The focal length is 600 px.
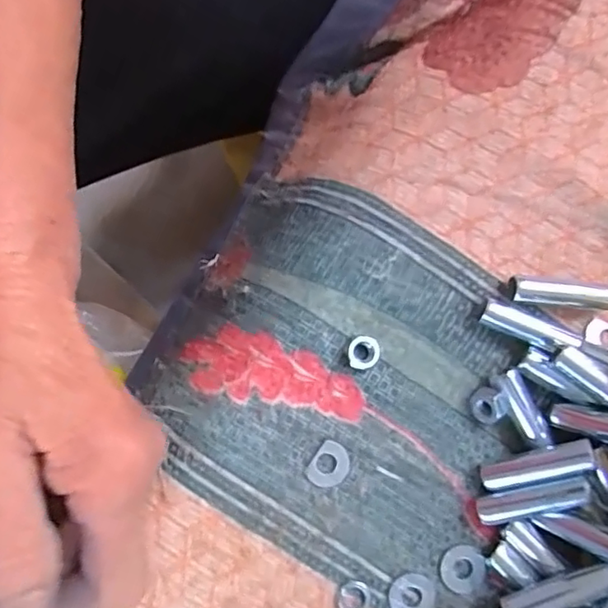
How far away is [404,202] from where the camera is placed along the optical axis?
25.2 cm

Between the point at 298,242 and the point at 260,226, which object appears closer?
the point at 298,242

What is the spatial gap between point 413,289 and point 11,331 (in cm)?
15.1

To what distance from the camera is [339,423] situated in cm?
24.5

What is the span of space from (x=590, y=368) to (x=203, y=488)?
0.516 feet

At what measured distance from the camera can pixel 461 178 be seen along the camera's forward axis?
0.252 m

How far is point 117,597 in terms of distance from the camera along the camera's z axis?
19.2cm

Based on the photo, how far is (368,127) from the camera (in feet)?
0.882

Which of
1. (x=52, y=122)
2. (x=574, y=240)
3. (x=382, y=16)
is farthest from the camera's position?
(x=382, y=16)

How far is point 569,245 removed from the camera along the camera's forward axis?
255 millimetres

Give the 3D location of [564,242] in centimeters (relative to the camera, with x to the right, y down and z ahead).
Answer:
(11.0, -2.6, 25.5)

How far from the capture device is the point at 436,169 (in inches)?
9.94

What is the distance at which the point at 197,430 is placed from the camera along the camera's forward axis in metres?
0.240

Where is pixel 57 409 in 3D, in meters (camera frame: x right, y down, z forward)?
(-0.075, 0.032, 0.184)

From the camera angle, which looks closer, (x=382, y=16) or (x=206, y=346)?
(x=206, y=346)

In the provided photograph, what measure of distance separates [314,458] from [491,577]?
0.287 ft

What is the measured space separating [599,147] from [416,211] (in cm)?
8.2

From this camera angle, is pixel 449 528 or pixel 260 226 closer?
pixel 449 528

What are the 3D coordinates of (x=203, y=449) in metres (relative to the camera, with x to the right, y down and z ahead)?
(-0.040, 0.057, 0.237)

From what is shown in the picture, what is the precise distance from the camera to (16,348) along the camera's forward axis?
18.7cm

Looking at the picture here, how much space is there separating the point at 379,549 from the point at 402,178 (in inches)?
5.99

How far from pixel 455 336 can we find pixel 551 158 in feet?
0.276

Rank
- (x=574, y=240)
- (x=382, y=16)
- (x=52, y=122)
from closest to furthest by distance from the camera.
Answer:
(x=52, y=122)
(x=574, y=240)
(x=382, y=16)
